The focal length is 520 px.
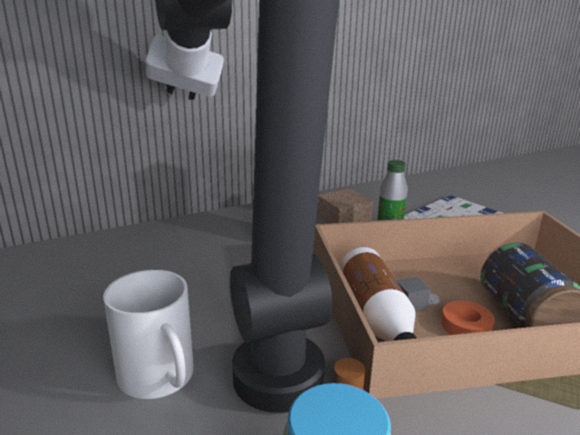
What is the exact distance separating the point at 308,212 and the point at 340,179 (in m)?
0.734

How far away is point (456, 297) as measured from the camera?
77.0 centimetres

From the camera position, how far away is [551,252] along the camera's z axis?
34.07 inches

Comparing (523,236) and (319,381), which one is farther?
(523,236)

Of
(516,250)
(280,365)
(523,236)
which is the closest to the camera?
(280,365)

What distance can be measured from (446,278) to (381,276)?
0.173 meters

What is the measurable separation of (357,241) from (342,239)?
0.087 ft

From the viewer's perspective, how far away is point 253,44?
0.983 m

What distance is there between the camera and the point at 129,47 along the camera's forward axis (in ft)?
2.906

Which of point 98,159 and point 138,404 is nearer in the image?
point 138,404

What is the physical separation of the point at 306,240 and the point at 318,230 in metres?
0.309

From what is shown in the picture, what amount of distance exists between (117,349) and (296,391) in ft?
0.654

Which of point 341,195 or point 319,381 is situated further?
point 341,195

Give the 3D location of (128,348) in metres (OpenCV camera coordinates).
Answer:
(-0.172, 0.139, 0.554)

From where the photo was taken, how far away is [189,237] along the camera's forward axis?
36.83 inches

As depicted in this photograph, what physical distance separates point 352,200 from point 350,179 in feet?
0.738

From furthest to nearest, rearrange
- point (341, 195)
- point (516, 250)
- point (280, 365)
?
point (341, 195) > point (516, 250) > point (280, 365)

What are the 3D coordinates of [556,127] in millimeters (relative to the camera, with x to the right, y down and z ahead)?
(760, -257, 1481)

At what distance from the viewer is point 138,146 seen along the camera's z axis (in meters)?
0.958

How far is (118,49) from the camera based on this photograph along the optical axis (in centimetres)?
87.9

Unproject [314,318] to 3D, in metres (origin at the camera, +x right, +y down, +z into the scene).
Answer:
(0.025, 0.105, 0.540)

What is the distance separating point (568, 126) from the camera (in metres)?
1.503

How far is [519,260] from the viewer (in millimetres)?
702
